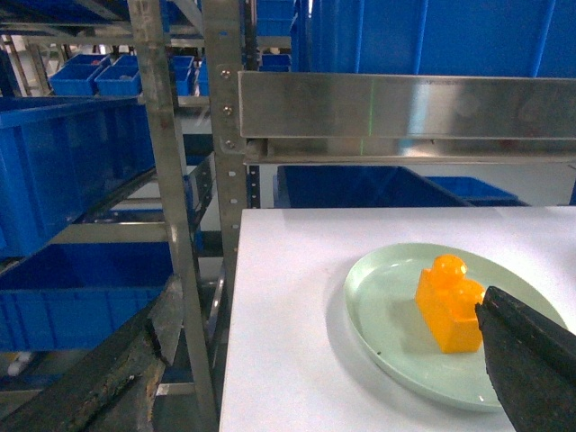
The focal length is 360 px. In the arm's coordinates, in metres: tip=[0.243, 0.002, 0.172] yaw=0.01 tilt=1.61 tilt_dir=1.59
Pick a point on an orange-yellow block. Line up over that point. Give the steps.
Orange-yellow block: pixel (446, 296)
Where the gripper would land: below the image
Offset right in the image ≈ 0.112 m
Offset up in the image ≈ 0.146 m
Image right, in the arm's axes = (cos(yaw), sin(yaw)) = (cos(0.01), sin(0.01)) = (1.000, 0.010)
Image up, in the arm's axes = (-sin(yaw), cos(yaw)) = (-0.010, 1.000)
Move = offset right * image right + offset up * image up = 0.112 * (1.000, 0.010) + 0.146 * (-0.010, 1.000) = (0.111, 0.147) m
Target = tip + move = (0.243, 0.002) + (0.111, 0.147) = (0.354, 0.149) m
Length of the move = sqrt(0.111^2 + 0.147^2) = 0.184 m
Already lined up (within 0.02 m)? 0.184 >= 0.02, so no
